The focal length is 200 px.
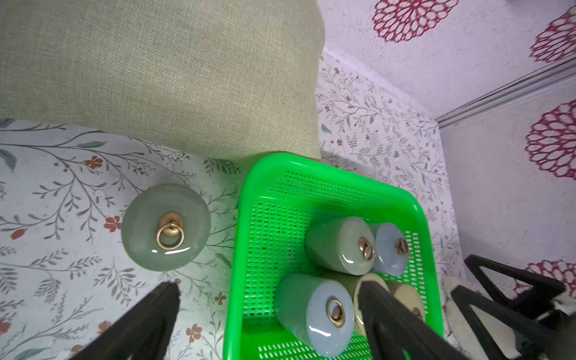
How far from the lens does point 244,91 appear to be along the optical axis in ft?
0.717

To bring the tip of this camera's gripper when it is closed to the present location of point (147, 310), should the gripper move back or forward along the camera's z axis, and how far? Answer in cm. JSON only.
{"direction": "back", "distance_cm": 2.2}

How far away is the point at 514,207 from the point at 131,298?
3.103 ft

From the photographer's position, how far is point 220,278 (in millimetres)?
279

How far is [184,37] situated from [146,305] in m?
0.209

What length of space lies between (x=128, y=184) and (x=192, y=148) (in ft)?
0.341

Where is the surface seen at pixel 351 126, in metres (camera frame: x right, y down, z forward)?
(0.178, -0.115, 0.477)

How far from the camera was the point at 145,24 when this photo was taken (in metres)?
0.178

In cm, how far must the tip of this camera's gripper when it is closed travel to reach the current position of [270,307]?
24.2

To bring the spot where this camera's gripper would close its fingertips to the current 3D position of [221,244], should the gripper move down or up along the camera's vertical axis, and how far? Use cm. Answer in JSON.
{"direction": "down", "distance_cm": 3.9}

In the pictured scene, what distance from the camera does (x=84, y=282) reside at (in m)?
0.221

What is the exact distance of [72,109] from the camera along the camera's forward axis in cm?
16.8

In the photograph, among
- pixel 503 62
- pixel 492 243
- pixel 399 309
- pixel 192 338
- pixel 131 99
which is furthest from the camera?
pixel 492 243

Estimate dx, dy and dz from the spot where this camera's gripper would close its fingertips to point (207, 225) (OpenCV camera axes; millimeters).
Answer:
(-72, -4, 116)

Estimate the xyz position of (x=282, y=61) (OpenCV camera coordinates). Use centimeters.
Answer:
(0.8, -13.3, 24.4)

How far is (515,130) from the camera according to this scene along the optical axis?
62.1 cm

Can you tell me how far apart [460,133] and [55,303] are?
1067mm

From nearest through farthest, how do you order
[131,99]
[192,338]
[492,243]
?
[131,99] → [192,338] → [492,243]

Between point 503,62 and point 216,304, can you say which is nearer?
point 216,304

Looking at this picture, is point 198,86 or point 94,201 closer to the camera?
point 198,86

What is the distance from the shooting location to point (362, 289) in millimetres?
101

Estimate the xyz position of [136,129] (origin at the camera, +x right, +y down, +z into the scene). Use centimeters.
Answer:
(-13.2, -4.3, 19.0)

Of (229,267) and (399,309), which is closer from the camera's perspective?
(399,309)

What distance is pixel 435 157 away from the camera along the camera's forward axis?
24.54 inches

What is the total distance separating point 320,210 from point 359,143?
205mm

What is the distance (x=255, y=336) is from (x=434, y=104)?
0.838 meters

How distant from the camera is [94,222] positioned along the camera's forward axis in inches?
9.26
